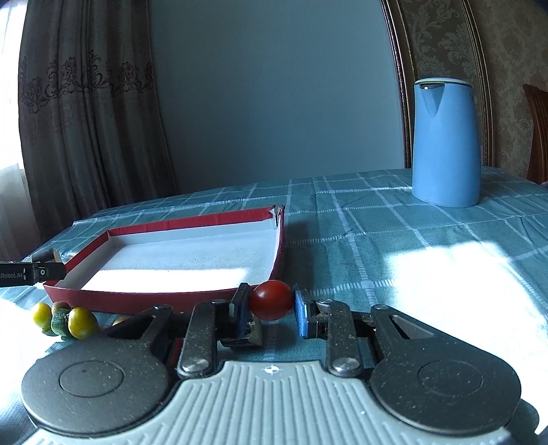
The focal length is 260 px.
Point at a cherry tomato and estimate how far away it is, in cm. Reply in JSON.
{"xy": [271, 300], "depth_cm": 12.9}
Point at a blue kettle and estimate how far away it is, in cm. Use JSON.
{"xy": [446, 145], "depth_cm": 34.9}
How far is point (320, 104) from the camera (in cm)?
100.7
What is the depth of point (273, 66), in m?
1.005
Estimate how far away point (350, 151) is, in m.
1.048
